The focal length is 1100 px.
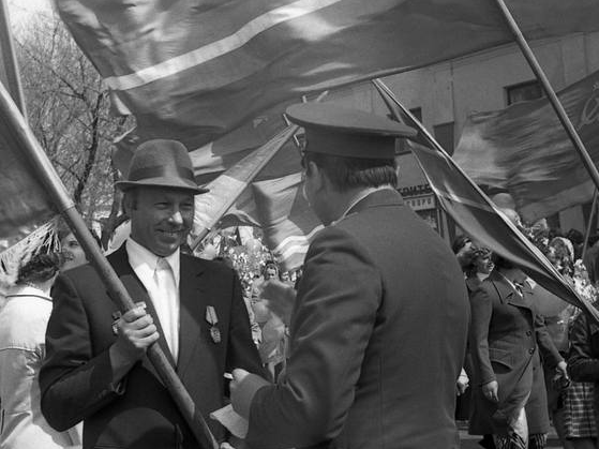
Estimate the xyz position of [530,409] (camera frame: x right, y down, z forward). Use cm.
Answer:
(176, 141, 832)

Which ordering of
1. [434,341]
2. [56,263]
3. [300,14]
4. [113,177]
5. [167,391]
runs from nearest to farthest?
1. [434,341]
2. [167,391]
3. [300,14]
4. [56,263]
5. [113,177]

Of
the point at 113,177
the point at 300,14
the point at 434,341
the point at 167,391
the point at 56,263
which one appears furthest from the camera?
the point at 113,177

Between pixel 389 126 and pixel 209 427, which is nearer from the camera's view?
pixel 389 126

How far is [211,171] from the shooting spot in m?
6.92

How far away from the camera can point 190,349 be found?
3799mm

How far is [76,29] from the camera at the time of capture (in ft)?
16.6

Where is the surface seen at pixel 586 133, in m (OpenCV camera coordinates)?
(2.47, -0.78, 9.49)

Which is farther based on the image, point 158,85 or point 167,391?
point 158,85

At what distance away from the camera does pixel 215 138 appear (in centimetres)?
518

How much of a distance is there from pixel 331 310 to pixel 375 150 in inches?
21.8

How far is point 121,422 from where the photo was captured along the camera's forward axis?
3.66m

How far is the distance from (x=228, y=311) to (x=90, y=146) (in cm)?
3021

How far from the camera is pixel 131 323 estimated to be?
3500 millimetres

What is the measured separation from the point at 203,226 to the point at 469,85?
22.3 m

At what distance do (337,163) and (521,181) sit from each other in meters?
4.58

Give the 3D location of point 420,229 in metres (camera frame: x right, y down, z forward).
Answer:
(0.35, 0.02, 3.18)

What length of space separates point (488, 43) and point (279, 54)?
3.02ft

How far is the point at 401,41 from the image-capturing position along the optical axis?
15.5 ft

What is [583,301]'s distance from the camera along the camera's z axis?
529 centimetres

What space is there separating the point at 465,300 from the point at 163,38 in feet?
7.69

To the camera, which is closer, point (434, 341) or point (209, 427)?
point (434, 341)

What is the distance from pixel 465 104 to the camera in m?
29.2
